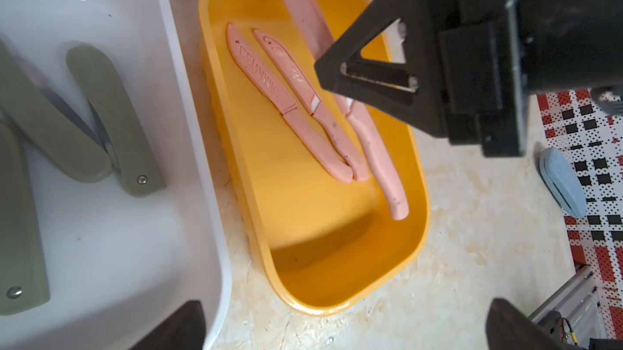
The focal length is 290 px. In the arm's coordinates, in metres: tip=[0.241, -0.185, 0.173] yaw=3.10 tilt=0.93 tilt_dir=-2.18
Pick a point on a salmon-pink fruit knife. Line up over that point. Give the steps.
Salmon-pink fruit knife: at (245, 56)
Spot straight below the gripper: (219, 270)
Error right in the image ≈ 0.001 m
Error up in the image ≈ 0.166 m
Image right, in the arm's axes = (cos(yaw), sin(yaw)) = (cos(3.10), sin(3.10)) = (-0.999, 0.042)
Image up, in the arm's axes = (-sin(yaw), cos(yaw)) = (-0.042, -0.999)
Move = error right * image right + error up * image up = 0.001 * (-0.999, 0.042) + 0.166 * (-0.042, -0.999) = (-0.008, -0.166) m
Target = tip + move = (0.241, -0.185) + (-0.008, -0.166) = (0.233, -0.351) m
Distance to move = sqrt((-0.008)^2 + (-0.166)^2) = 0.166 m
Lined up before the move (within 0.02 m)? 0.166 >= 0.02, so no
